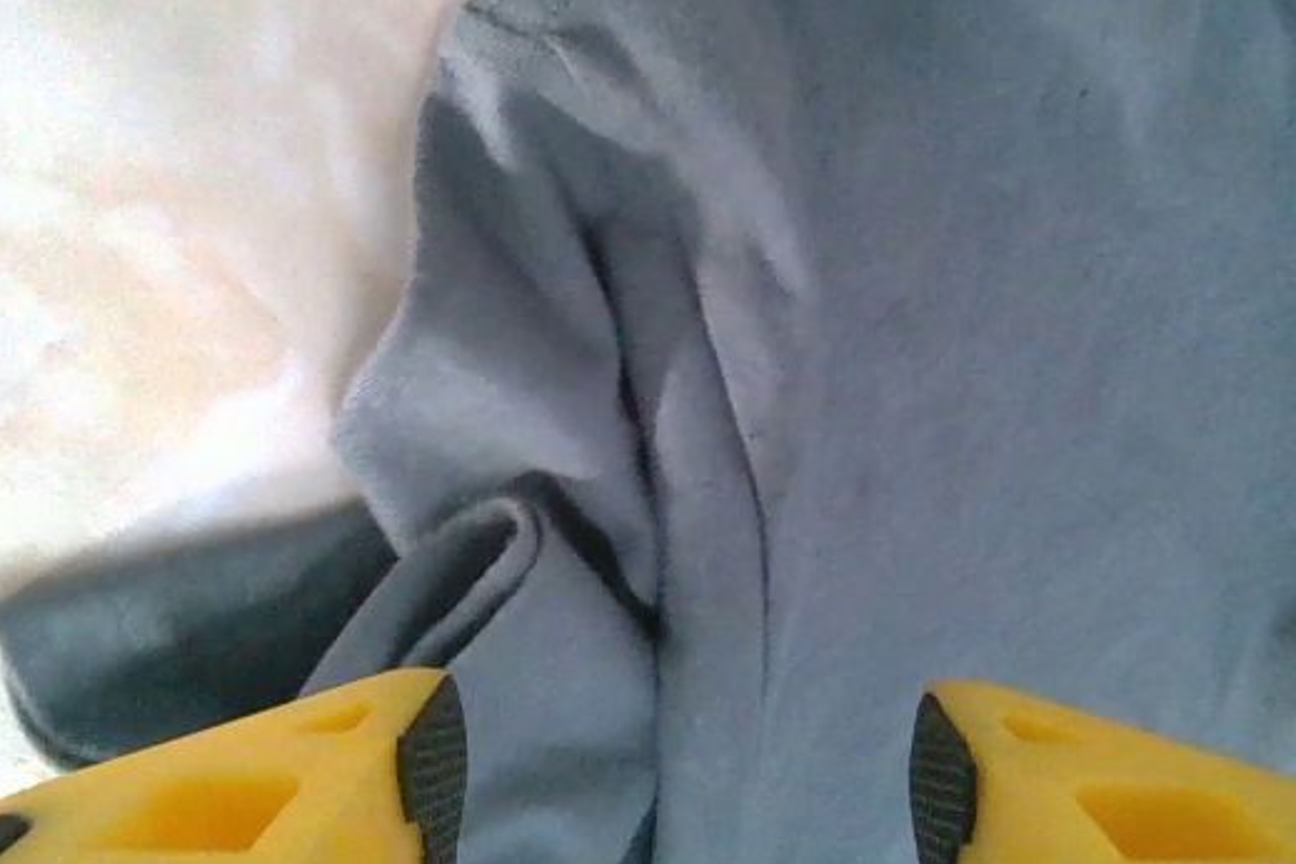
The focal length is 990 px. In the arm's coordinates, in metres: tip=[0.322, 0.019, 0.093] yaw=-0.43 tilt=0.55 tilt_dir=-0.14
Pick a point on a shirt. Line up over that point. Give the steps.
Shirt: at (1022, 258)
Spot straight below the gripper: (449, 461)
Gap right in the picture ≈ 0.124 m
Gap up in the picture ≈ 0.020 m
Picture right, in the arm's axes = (cos(yaw), sin(yaw)) = (cos(-0.43), sin(-0.43)) = (0.909, -0.417)
Picture up, in the arm's axes = (-sin(yaw), cos(yaw)) = (0.417, 0.909)
Move = gap right · picture right + gap up · picture up = 0.124 · (0.909, -0.417) + 0.020 · (0.417, 0.909) = (0.121, -0.034) m
Goal = tip + move = (0.322, 0.019) + (0.121, -0.034) = (0.443, -0.015) m
Distance to move = √(0.121² + (-0.034)²) = 0.126 m
Lined up before moving (within 0.02 m)? 0.126 ≥ 0.02, so no
